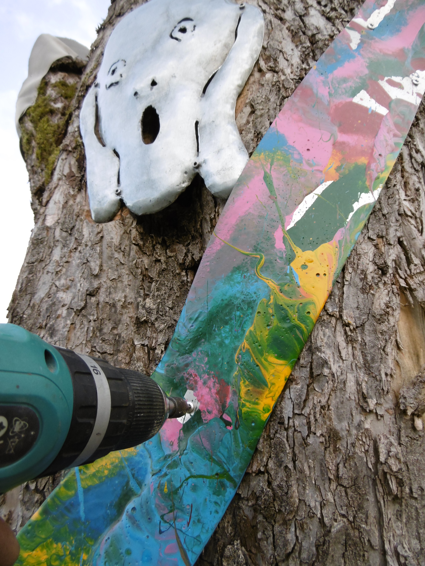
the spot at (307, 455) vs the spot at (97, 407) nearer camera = the spot at (97, 407)
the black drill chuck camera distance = 0.229 m
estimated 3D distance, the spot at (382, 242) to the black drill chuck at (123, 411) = 0.191 m
